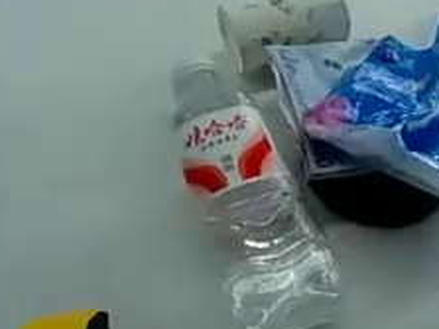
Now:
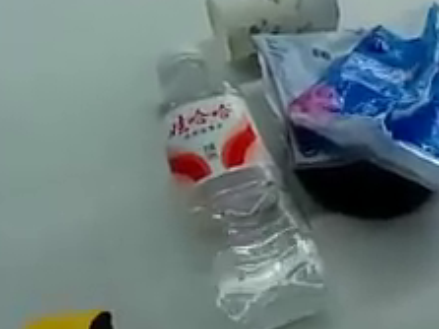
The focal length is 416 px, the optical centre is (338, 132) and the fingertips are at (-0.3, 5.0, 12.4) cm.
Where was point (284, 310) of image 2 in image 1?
[300, 319]
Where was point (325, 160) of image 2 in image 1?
[340, 171]
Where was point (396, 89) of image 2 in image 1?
[408, 100]
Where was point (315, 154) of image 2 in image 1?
[330, 165]
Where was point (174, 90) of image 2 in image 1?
[189, 101]
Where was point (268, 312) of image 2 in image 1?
[285, 321]
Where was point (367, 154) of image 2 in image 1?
[381, 165]
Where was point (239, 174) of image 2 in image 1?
[256, 185]
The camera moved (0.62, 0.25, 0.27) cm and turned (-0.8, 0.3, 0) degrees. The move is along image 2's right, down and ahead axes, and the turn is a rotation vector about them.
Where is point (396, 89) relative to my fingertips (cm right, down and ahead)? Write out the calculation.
Same point in image 1: (408, 100)
Lens distortion: small
With the camera's turn undone = (408, 100) rotated by (0.8, -0.3, 0) degrees = (406, 94)
Shift in x = 406 - 396 = 10 px
Pixels from centre = 406 - 338 = 68 px
Depth = (focal length * move right - pixels from centre * move ahead) / shift = (416 * 0.62 - 68 * 0.27) / 10 = (257.92 - 18.36) / 10 = 239.56 / 10 = 24.0 cm
Right of the camera = (x - centre x) * depth / focal length = (396 - 338) * 24.0 / 416 = 3.3 cm
Down from the camera = (y - centre y) * depth / focal length = (89 - 132) * 24.0 / 416 = -2.5 cm
From the fingertips = (right, down, depth) - fingertips = (3.3, -2.5, 24.0) - (-0.3, 5.0, 12.4) = (3.6, -7.5, 11.6) cm
Between the fingers? no
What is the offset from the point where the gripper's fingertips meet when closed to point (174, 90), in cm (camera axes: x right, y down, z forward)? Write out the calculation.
Same point in image 1: (189, 101)
Lens distortion: too large to triangulate
Depth by eye ≈ 23.2 cm
Right of the camera ≈ -9.7 cm
Down from the camera ≈ -2.4 cm
From the fingertips = (right, down, depth) - fingertips = (-9.7, -2.4, 23.2) - (-0.3, 5.0, 12.4) = (-9.4, -7.4, 10.8) cm
Between the fingers? no
